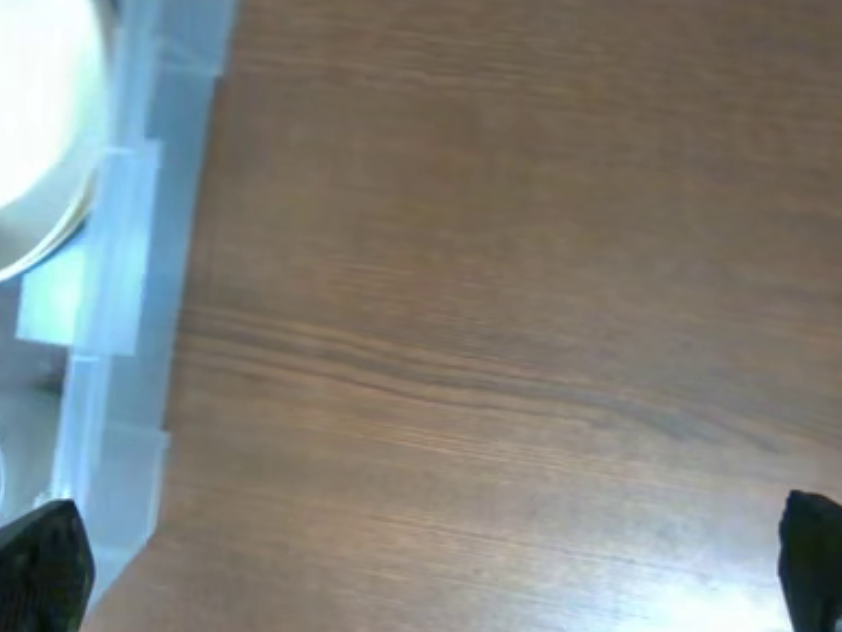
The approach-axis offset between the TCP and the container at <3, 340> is 28.8 centimetres.
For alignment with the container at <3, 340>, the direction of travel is left.
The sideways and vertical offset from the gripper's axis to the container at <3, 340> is 24.5 centimetres left and 13.3 centimetres down.
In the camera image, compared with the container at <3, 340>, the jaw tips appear lower.
